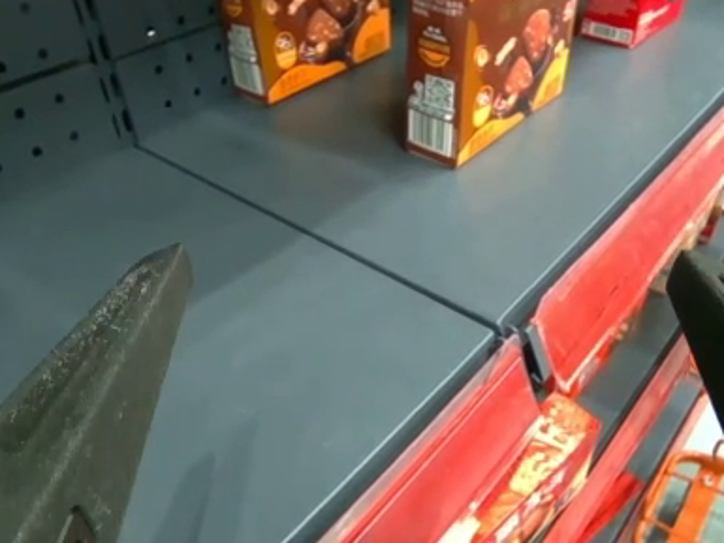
Input: Has the surface at (x=172, y=416) got more than 20 in of space between it and the camera?
Output: no
Input: Is the surface at (x=138, y=250) out past 20 in from the camera?
Output: no
Input: In this picture, how far from the camera is the surface at (x=94, y=523)? No need to be exact.
Output: 3 in
Input: I want to know how far the surface at (x=715, y=284) is from the camera. No need to be exact.
Output: 4 in
Input: What's the z-distance of the surface at (x=102, y=331) from the camera? No need to be exact.
Output: 4 in
Input: In this picture, how far from the camera is the surface at (x=121, y=416)? No need to be exact.
Output: 4 in
